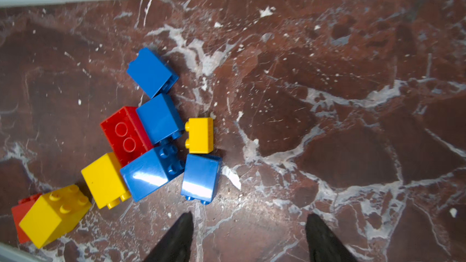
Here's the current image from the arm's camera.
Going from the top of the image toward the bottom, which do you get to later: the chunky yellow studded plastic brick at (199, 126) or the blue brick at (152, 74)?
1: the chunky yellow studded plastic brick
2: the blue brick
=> 1
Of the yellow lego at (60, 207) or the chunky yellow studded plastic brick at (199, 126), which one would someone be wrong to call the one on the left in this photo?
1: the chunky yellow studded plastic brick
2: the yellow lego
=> 1
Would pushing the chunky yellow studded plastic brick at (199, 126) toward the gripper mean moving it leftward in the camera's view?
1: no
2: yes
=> 1
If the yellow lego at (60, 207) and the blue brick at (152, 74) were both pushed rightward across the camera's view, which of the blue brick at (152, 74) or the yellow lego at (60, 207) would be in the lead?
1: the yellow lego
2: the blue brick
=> 2
